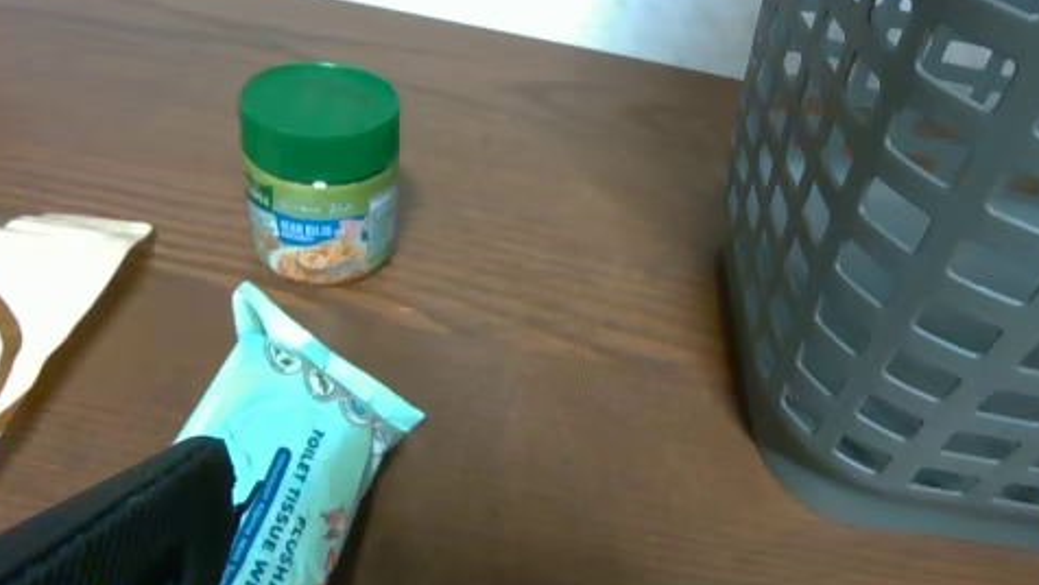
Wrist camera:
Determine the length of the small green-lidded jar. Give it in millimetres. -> 99
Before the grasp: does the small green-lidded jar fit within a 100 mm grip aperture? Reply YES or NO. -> YES
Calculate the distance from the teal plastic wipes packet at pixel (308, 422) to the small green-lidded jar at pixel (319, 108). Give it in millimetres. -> 136
